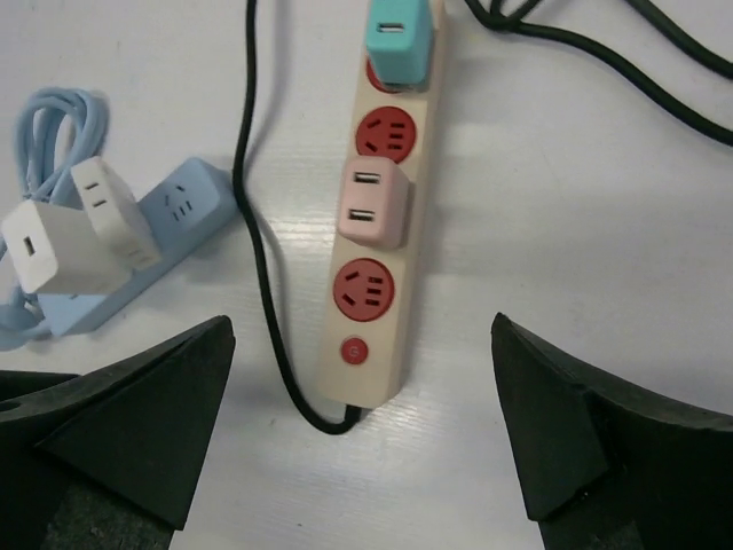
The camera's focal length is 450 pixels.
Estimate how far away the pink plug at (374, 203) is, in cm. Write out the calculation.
Actual size ~ 4.5 cm
Edge pixels: (368, 245), (382, 157)
Apparent size = sqrt((382 - 368)**2 + (245 - 157)**2) = 89 px
Depth = focal length * actual size / apparent size = 450 * 4.5 / 89 = 22.8 cm
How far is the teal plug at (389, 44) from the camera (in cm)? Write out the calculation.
Actual size ~ 3.3 cm
Edge pixels: (364, 44), (431, 44)
Apparent size = 431 - 364 = 67 px
Depth = focal length * actual size / apparent size = 450 * 3.3 / 67 = 22.2 cm
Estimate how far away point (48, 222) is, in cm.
27.1
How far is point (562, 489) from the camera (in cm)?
9.1
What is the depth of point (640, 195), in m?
0.245
